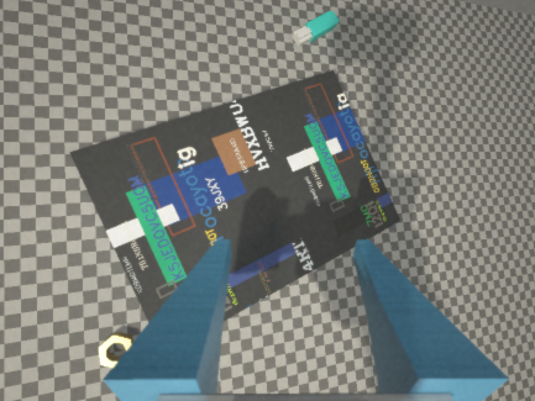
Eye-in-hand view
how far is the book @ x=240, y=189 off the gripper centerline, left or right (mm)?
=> Left by 35mm
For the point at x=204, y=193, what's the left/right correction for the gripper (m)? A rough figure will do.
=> Left by 0.06m
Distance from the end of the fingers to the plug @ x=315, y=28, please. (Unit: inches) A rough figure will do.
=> 9in
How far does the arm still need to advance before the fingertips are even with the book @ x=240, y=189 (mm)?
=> 75mm
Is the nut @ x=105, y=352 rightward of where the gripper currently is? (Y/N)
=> N
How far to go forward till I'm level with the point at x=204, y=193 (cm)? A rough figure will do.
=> 7cm
